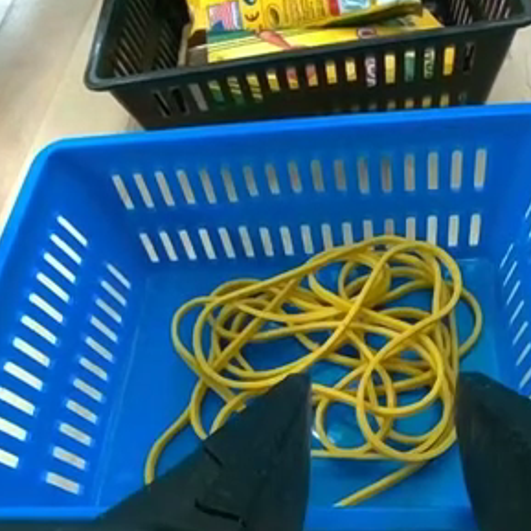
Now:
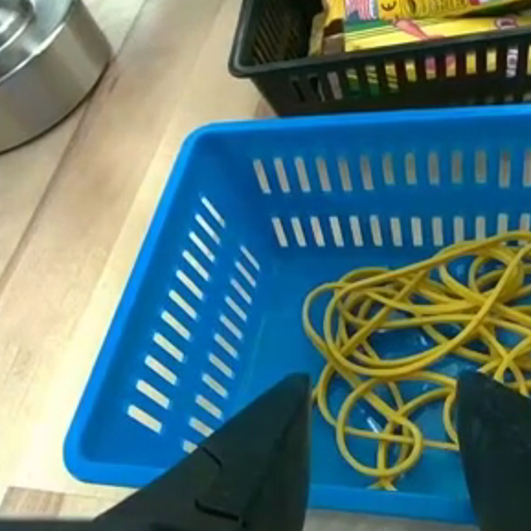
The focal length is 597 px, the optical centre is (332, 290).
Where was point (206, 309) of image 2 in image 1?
[68, 332]
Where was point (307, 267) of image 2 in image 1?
[179, 281]
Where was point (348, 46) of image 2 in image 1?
[211, 57]
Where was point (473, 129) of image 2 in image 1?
[333, 138]
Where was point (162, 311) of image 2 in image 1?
[14, 338]
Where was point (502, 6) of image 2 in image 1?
[362, 16]
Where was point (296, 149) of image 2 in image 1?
[158, 163]
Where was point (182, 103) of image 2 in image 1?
[49, 118]
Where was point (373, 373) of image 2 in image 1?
[245, 386]
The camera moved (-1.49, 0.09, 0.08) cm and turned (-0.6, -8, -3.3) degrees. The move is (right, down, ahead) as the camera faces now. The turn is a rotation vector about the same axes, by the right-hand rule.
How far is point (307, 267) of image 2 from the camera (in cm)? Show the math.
Match in image 1: (179, 281)
Lens distortion: small
Without the rotation = (179, 281) rotated by (0.6, 8, 3.3) degrees = (266, 269)
Shift in x = 266 - 307 = -41 px
Pixels from centre = 266 - 332 = -66 px
Depth = (focal length · move right - pixels from centre · move ahead) / shift = (597 · (-1.49) - (-66) · 0.08) / (-41) = (-889.53 - (-5.28)) / (-41) = -884.25 / (-41) = 21.6 cm
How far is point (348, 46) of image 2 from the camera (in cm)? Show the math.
Match in image 1: (211, 57)
Lens distortion: small
Without the rotation = (211, 57) rotated by (0.6, 8, 3.3) degrees = (309, 50)
Shift in x = 309 - 348 = -39 px
Pixels from centre = 309 - 332 = -23 px
Depth = (focal length · move right - pixels from centre · move ahead) / shift = (597 · (-1.49) - (-23) · 0.08) / (-39) = (-889.53 - (-1.84)) / (-39) = -887.69 / (-39) = 22.8 cm
